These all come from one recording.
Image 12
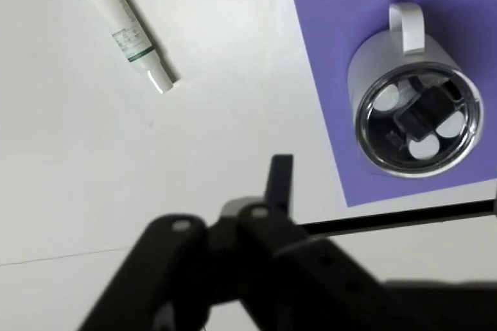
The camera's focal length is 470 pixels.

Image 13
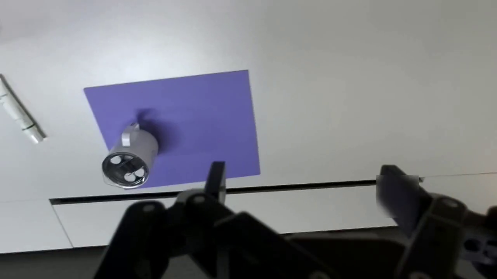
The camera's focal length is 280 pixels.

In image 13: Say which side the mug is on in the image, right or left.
left
